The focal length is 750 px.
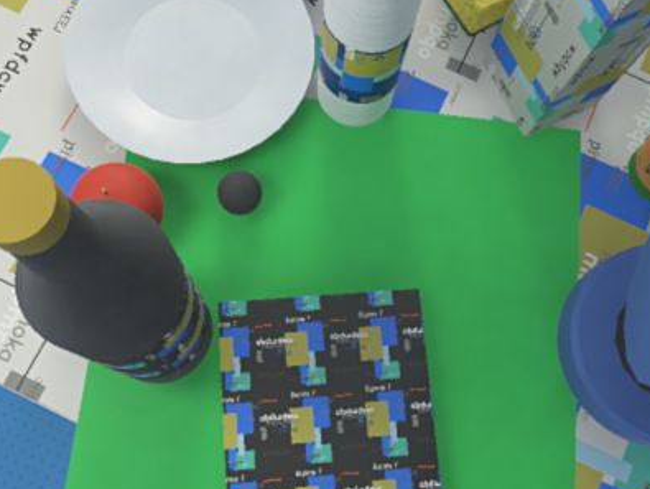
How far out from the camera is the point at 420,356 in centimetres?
53.1

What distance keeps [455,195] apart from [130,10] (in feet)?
0.962

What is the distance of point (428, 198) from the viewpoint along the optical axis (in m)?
0.577

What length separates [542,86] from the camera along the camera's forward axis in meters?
0.535

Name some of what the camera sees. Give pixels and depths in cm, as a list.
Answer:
- ball [239, 193]: 53.7 cm
- book [331, 458]: 51.0 cm

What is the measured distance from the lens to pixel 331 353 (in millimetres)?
528

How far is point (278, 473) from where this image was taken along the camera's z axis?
0.506m

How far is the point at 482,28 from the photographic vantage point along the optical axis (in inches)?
24.06

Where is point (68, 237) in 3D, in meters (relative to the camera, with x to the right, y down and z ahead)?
(-0.093, -0.002, 0.273)

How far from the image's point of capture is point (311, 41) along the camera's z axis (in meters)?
0.584

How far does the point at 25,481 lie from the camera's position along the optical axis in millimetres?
1285

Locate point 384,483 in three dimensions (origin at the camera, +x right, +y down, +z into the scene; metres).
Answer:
(0.040, 0.161, 0.508)
